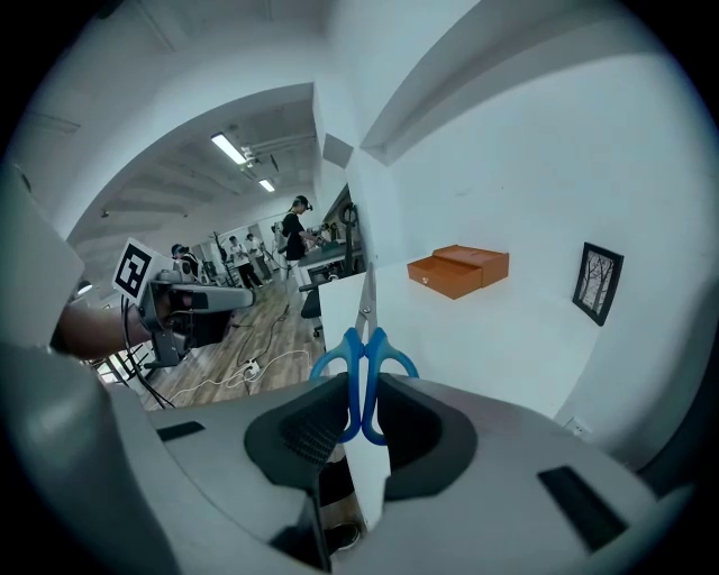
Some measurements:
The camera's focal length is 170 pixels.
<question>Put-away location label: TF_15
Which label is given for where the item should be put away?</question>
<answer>The item should go to TF_15.</answer>
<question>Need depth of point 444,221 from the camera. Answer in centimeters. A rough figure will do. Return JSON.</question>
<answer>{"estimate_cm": 72}</answer>
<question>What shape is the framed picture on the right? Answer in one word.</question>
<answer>Rectangular</answer>
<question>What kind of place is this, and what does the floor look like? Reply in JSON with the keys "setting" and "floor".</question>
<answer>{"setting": "indoor workspace", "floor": "wood-look planks"}</answer>
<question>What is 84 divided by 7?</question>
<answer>It's 12.</answer>
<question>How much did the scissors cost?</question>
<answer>Can't tell from the photo.</answer>
